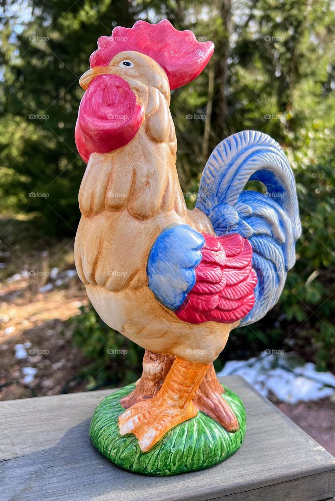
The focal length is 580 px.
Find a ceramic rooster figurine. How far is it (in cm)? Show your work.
Location: (170, 240)
Endpoints: (152, 26), (194, 468)
Size in pixels = sqrt((194 - 152)^2 + (468 - 26)^2) = 444 px
Actual size ≈ 33.0 cm
Distance from the camera = focal length * actual size / size in pixels = 580 * 33.0 / 444 = 43.1 cm
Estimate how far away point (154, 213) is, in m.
0.41
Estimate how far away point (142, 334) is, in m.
0.44
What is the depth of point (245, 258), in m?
0.45
